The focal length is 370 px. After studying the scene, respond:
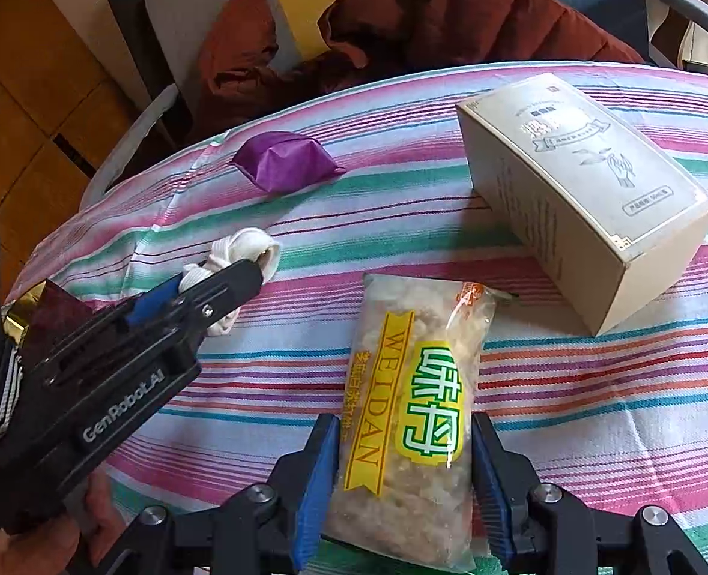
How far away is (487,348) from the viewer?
0.128m

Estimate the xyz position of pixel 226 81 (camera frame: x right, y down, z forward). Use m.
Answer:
(-0.233, -0.362, 0.548)

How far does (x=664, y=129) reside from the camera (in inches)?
5.81

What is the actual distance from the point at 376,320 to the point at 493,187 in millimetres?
78

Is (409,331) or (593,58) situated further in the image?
(593,58)

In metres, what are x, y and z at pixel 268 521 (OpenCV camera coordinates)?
(-0.021, 0.052, 0.069)

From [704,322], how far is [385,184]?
0.551 feet

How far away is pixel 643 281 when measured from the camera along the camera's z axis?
89 mm

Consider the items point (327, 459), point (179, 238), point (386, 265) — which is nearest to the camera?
point (327, 459)

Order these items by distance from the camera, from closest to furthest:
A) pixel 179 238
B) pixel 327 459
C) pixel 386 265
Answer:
pixel 327 459 → pixel 386 265 → pixel 179 238

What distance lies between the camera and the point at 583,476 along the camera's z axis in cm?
9.0

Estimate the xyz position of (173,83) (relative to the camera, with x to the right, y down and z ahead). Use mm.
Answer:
(-540, -600, 863)

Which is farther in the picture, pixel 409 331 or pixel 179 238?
pixel 179 238

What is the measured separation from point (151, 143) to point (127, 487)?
4.776 feet

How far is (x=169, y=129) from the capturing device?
971 millimetres

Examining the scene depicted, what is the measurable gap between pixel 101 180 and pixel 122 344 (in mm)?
774

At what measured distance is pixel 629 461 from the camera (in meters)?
0.085

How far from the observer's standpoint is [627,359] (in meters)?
0.104

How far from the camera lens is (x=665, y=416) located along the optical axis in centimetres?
8.7

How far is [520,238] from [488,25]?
1.046ft

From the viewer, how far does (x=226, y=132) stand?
33.9 centimetres

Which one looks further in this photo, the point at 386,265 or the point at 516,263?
the point at 386,265

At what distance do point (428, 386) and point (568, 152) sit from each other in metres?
0.089
